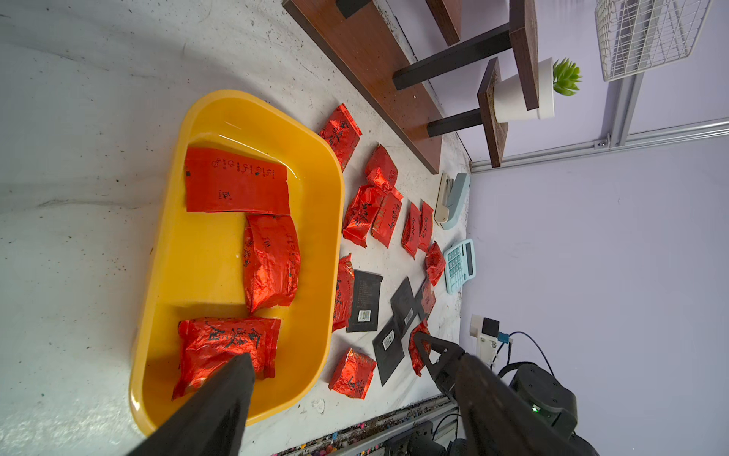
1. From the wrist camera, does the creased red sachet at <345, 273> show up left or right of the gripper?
left
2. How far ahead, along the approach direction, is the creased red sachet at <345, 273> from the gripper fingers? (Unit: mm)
232 mm
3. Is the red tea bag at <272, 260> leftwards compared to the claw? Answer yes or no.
yes
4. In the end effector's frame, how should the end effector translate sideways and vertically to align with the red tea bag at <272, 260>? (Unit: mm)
88 mm left, 61 mm down
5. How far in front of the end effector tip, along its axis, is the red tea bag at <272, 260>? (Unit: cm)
16 cm
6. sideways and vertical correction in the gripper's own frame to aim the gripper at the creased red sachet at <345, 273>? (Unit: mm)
17 mm left, 132 mm down
